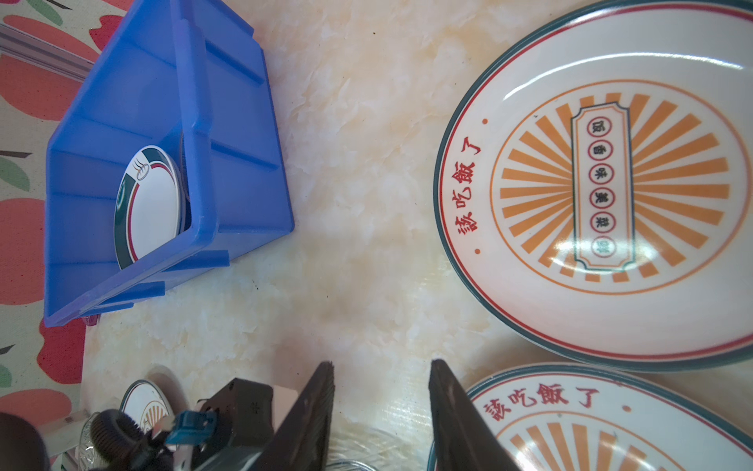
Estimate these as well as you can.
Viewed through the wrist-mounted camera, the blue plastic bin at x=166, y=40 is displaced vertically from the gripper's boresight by 12.6 centimeters up.
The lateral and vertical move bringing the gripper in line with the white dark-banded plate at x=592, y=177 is 12.3 centimeters to the right and 4.2 centimeters up.
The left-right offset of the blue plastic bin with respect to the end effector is 22.5 centimeters to the left.
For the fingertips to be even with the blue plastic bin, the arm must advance 27.4 centimeters.
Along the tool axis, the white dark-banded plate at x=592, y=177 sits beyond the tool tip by 8.3 centimeters.
